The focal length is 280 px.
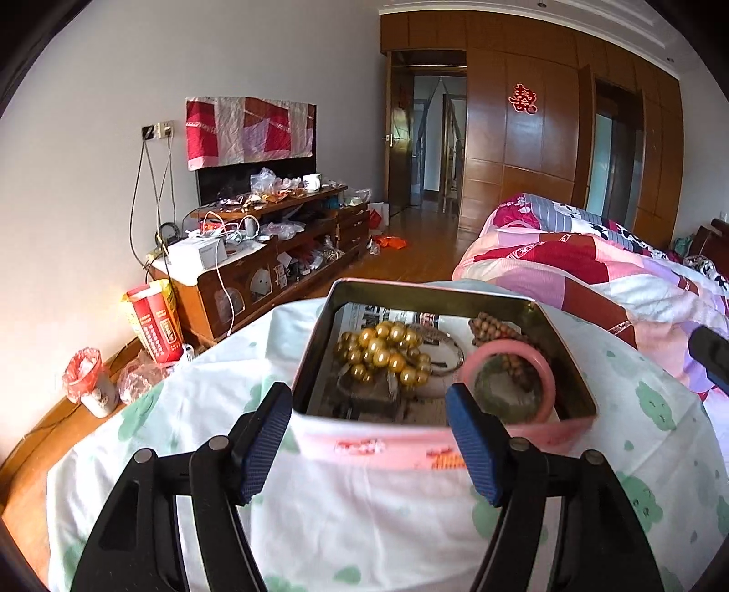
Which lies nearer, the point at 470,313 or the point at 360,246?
the point at 470,313

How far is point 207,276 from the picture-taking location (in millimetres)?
890

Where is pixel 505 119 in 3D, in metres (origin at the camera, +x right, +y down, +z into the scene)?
(1.369, -1.942, 2.048)

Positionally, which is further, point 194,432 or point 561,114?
point 561,114

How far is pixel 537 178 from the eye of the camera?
2.198 metres

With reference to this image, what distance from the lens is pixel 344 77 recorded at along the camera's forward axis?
1.788 m

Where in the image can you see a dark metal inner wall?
(319,337)

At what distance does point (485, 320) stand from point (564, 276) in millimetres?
368

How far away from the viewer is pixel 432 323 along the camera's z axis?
265 mm

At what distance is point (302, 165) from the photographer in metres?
1.563

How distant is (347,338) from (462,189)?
2.990m

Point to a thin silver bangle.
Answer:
[449,353]

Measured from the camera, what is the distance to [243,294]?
43.36 inches

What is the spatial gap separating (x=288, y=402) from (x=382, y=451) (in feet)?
0.218

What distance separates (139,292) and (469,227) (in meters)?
2.974

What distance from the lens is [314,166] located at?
1.676 m

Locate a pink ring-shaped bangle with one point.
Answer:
(542, 364)

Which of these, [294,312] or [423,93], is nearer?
[294,312]

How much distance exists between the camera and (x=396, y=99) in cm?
249.2

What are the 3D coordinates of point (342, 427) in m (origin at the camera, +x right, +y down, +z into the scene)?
(-0.013, 0.057, 0.132)
